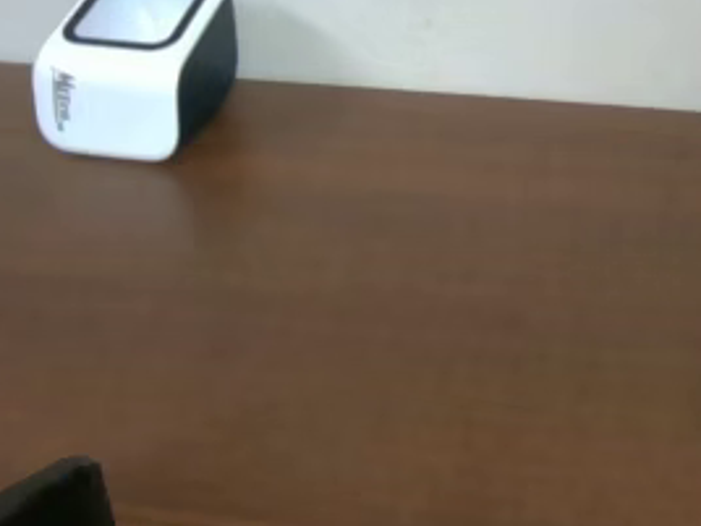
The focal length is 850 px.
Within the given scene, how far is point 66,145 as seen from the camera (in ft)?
1.817

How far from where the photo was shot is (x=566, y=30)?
574 mm

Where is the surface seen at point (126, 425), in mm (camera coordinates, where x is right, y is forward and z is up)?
(-84, 360, -62)

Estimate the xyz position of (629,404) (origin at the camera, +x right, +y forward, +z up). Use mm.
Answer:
(116, 345, -59)

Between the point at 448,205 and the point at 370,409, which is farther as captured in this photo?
the point at 448,205

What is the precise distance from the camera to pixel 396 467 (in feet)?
1.077

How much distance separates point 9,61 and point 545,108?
1.339 feet

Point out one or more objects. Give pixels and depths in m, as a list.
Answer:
- scanner (139,58): 0.520 m

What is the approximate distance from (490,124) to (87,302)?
284 mm

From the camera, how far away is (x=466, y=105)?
602 millimetres

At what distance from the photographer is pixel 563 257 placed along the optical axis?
1.431 ft

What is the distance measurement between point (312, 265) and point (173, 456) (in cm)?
13.3

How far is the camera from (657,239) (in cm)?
44.6

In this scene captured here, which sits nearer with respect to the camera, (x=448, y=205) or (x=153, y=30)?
(x=448, y=205)

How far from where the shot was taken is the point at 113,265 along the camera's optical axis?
452 mm

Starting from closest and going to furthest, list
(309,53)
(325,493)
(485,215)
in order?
1. (325,493)
2. (485,215)
3. (309,53)

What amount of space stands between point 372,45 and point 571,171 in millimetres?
187

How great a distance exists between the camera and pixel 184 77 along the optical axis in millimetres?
521
